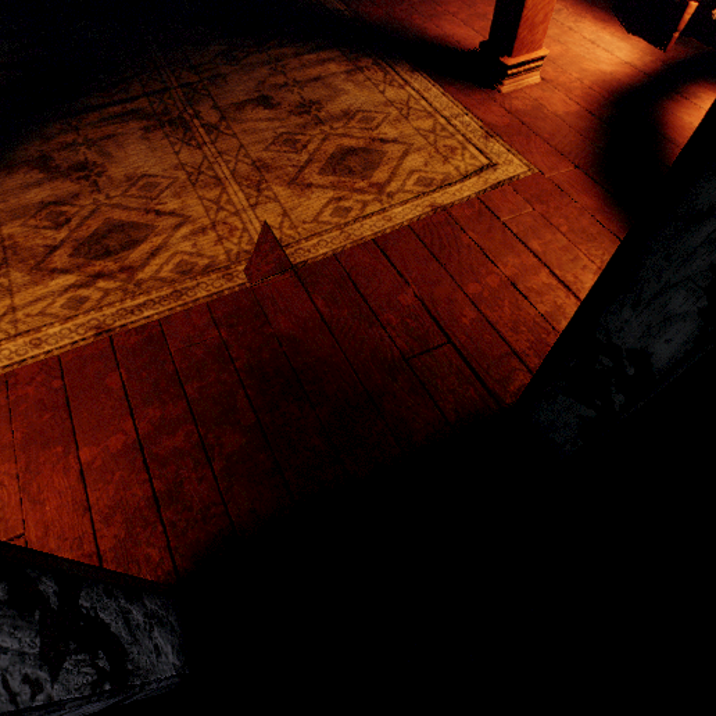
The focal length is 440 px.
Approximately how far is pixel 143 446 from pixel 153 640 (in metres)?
0.84

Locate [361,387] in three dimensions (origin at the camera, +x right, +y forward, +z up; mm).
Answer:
(15, 2053, -140)

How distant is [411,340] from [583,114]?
236 cm

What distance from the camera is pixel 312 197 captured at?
273 centimetres

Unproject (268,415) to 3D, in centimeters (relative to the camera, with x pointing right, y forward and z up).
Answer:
(-40, 198, -26)

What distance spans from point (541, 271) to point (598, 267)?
1.03 ft

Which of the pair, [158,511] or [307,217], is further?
[307,217]

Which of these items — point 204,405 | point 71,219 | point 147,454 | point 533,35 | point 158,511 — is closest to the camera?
point 158,511

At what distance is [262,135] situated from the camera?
10.1ft

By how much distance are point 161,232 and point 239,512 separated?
1.70 meters

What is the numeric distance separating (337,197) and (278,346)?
1101 mm

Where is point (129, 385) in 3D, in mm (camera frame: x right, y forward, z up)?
(-1070, 2070, -129)

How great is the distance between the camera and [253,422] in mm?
1963

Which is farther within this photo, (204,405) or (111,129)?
(111,129)

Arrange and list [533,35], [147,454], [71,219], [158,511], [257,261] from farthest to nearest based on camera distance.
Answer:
1. [533,35]
2. [71,219]
3. [257,261]
4. [147,454]
5. [158,511]

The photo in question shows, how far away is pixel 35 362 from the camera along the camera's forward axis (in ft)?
7.02

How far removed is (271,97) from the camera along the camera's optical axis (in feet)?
10.9

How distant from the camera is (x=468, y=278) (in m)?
2.41

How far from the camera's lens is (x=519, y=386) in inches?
80.7

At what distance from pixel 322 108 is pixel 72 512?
9.72ft

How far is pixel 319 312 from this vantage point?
2.29m

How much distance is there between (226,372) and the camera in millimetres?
2102

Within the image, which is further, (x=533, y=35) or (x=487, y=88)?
(x=487, y=88)
